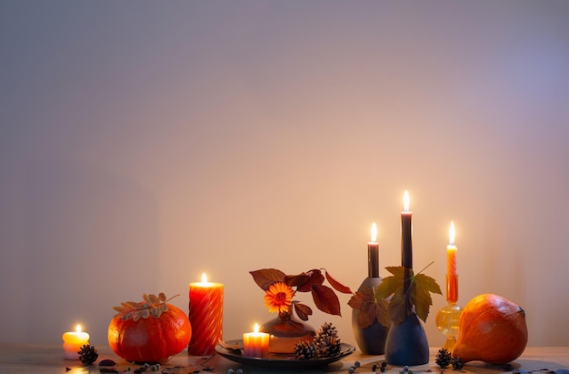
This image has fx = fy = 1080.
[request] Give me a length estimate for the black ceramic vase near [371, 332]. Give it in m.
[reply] 0.17
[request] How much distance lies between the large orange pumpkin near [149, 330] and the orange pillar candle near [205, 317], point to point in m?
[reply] 0.18
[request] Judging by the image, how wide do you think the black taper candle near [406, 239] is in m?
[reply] 0.02
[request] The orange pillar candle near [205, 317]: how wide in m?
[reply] 0.07
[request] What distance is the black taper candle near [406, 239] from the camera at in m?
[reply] 2.24
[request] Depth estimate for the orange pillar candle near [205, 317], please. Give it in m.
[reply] 2.36
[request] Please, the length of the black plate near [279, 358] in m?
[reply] 0.27
